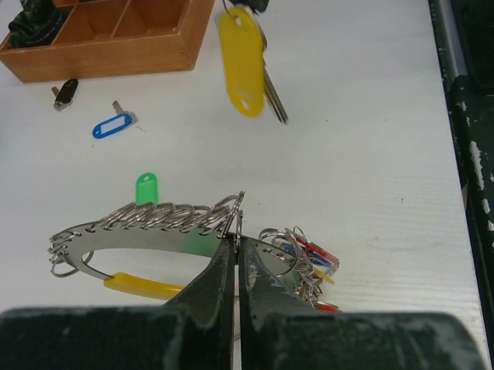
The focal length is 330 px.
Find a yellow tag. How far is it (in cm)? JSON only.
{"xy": [241, 42], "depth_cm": 12.4}
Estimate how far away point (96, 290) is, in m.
0.283
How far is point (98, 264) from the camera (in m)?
0.295
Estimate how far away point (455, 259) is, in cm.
23.6
